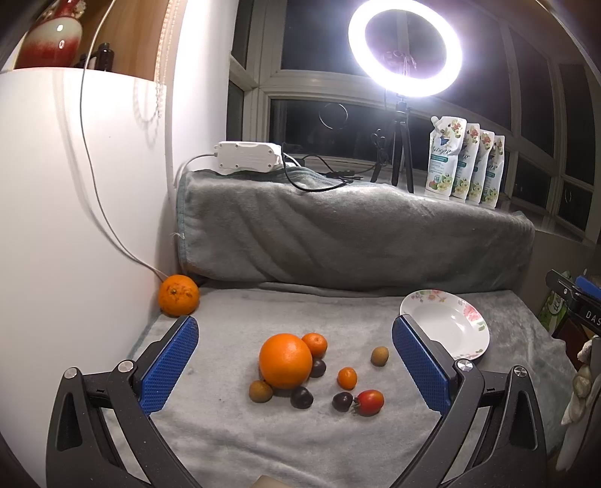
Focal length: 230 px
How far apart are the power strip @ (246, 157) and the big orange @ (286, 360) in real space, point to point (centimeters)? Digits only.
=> 33.1
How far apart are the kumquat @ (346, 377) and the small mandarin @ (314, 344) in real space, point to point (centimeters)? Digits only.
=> 6.3
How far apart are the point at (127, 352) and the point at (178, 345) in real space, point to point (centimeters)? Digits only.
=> 28.4
